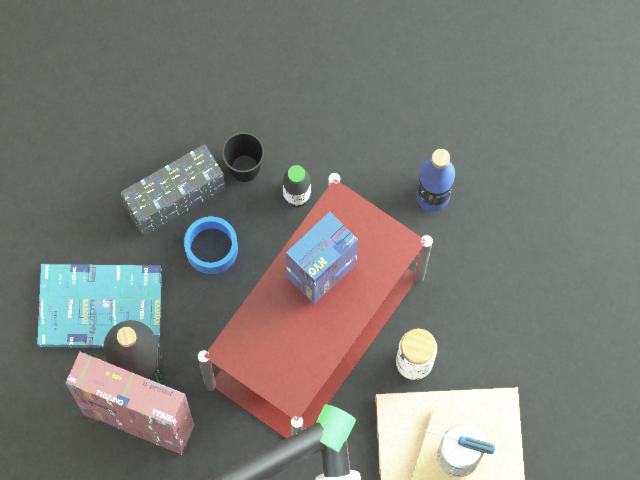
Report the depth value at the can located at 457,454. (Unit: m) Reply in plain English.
Roughly 3.44 metres.
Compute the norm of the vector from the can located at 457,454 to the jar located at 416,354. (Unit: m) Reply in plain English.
Straight line: 0.19 metres.
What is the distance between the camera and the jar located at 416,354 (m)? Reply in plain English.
The jar located at 416,354 sits about 3.52 metres away.
